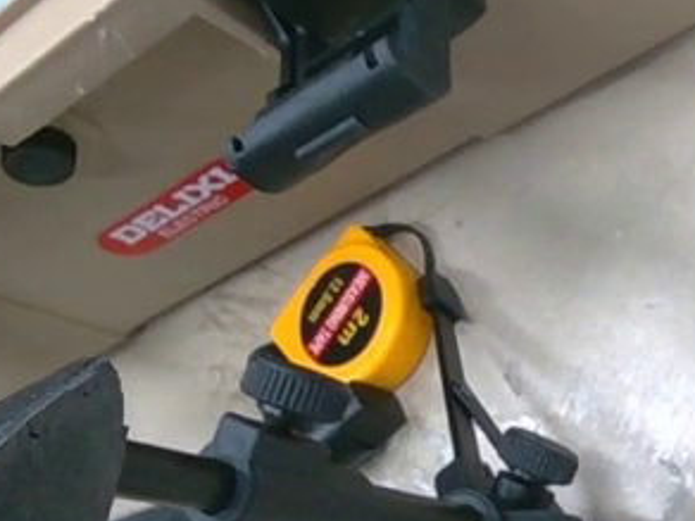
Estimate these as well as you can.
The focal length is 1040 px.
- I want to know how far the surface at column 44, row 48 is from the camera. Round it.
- 11 inches.
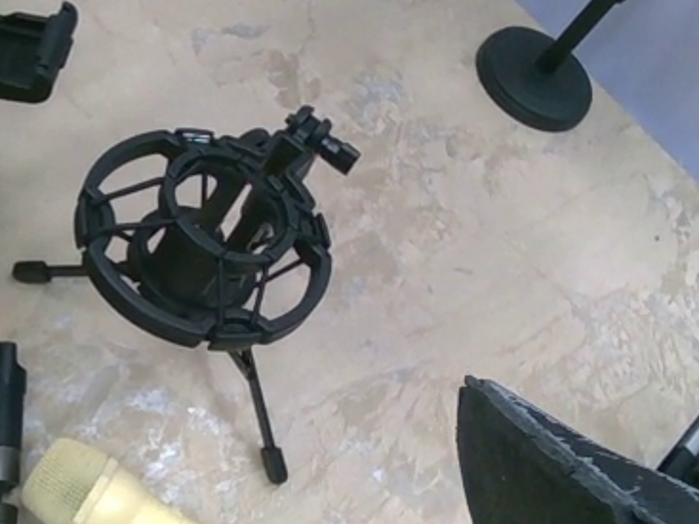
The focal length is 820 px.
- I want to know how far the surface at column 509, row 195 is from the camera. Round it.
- 26 inches.
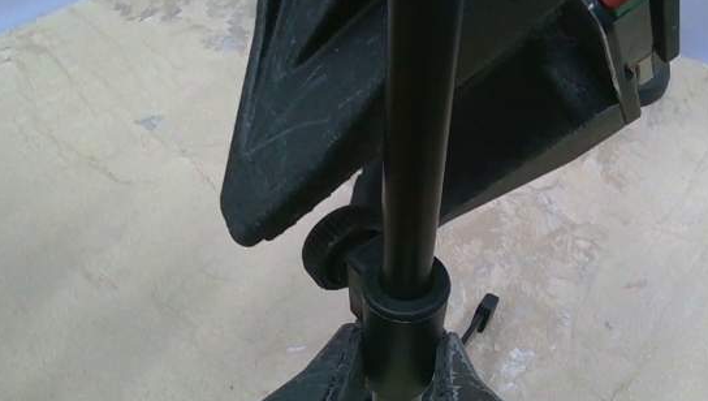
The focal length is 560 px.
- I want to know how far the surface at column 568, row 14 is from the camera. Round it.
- 5 inches.
